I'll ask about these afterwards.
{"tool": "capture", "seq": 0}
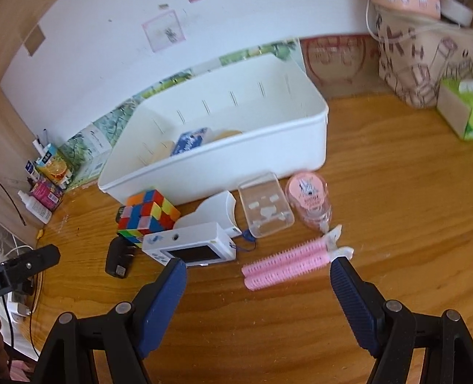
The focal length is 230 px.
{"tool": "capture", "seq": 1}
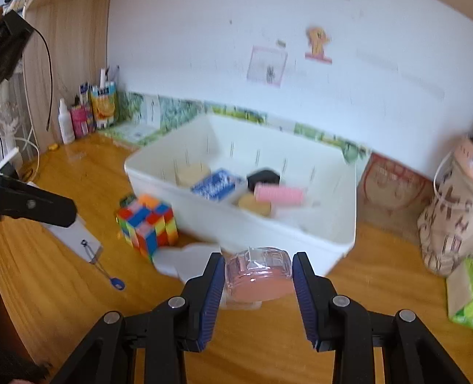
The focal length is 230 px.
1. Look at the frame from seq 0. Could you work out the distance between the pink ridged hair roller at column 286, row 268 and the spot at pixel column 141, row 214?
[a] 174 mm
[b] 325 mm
a
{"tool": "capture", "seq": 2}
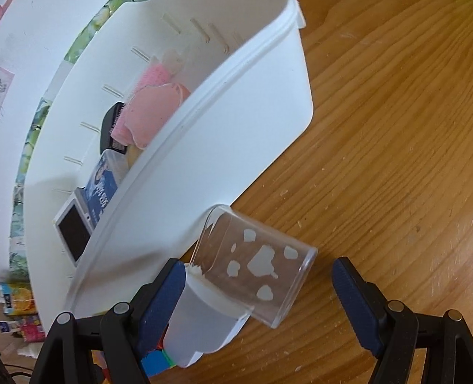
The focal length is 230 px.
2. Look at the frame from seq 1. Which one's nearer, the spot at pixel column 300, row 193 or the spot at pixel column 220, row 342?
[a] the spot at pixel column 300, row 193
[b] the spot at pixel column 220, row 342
b
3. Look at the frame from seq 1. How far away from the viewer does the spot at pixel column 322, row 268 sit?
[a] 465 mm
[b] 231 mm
b
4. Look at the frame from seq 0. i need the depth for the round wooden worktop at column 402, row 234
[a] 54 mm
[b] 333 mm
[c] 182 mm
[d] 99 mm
c
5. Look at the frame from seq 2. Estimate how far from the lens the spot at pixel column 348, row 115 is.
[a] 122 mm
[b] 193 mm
a
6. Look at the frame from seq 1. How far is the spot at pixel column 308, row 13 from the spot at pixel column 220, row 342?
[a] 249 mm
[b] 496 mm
b
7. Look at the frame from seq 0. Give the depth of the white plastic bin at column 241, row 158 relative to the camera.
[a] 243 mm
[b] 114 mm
a
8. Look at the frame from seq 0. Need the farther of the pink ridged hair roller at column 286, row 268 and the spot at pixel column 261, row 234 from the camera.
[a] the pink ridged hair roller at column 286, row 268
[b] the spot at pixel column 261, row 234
b
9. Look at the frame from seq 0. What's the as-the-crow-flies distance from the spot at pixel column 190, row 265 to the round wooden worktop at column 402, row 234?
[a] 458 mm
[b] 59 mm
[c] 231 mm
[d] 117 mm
c
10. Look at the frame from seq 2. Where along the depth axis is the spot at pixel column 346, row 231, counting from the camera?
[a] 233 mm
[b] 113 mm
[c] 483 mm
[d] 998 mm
b
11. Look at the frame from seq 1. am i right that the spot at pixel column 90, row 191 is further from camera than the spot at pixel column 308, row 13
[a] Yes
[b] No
a
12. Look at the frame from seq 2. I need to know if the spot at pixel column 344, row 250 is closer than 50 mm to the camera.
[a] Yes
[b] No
b
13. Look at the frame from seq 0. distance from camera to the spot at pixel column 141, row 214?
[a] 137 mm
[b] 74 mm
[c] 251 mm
c
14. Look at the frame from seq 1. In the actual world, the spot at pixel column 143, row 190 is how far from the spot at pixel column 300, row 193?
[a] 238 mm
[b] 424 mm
a
